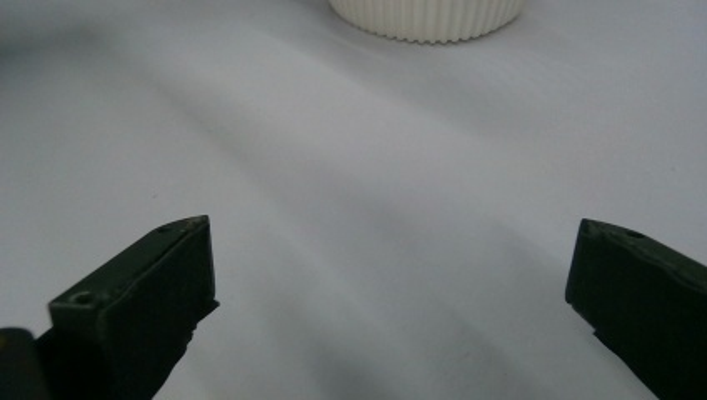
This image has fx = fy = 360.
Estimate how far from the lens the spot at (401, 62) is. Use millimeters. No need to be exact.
Around 223 millimeters.
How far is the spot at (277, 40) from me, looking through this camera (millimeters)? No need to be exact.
Around 255 millimeters.
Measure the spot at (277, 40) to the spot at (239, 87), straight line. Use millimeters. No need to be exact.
Around 56 millimeters.
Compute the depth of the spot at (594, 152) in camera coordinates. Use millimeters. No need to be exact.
Around 164 millimeters.
